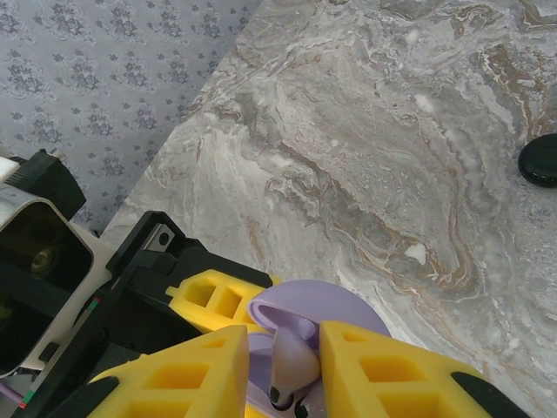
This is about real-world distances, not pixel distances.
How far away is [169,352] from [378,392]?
44 millimetres

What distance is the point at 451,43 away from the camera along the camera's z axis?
404 millimetres

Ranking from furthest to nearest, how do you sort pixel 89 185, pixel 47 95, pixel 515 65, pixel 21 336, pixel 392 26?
1. pixel 89 185
2. pixel 47 95
3. pixel 392 26
4. pixel 515 65
5. pixel 21 336

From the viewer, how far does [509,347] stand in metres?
0.27

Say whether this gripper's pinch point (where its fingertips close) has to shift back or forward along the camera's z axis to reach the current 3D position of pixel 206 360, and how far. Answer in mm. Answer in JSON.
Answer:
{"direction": "back", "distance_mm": 23}

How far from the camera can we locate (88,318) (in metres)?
0.13

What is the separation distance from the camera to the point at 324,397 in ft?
0.30

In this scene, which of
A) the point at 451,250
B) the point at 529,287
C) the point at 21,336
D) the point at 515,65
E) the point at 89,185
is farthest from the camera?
the point at 89,185

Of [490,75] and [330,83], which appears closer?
[490,75]

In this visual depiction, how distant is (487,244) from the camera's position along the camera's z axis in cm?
30.3

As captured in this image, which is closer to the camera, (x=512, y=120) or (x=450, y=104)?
(x=512, y=120)

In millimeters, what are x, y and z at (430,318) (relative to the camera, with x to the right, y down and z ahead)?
(136, 99, 306)

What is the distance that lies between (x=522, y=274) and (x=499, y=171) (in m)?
0.10

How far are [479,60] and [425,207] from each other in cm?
18.3

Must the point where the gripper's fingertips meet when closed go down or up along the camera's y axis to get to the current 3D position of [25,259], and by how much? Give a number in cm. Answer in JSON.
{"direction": "up", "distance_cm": 2.2}

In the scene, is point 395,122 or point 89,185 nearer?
point 395,122

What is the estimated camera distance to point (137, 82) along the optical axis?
0.65m

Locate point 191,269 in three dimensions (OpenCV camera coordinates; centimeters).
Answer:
(-3.5, 2.4, 13.5)

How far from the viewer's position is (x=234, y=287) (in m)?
0.13

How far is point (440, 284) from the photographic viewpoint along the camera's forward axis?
0.31 metres

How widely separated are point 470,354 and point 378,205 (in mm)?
166

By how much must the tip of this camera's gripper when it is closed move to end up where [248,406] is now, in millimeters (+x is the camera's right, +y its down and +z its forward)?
(-11, 24, 9)

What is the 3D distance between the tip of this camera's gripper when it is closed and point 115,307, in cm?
7.3

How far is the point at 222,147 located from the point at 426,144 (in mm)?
322

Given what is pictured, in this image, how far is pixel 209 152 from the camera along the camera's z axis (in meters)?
0.58

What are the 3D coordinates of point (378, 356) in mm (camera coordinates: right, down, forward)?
(21, 31, 71)

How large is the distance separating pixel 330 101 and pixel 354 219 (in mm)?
186
